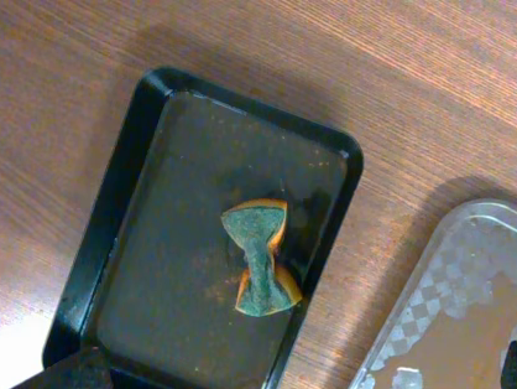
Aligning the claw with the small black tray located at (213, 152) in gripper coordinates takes 8.4cm to the left and 2.7cm down.
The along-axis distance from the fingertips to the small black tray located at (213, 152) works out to 27.0cm.
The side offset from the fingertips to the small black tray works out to 8.4cm to the left.
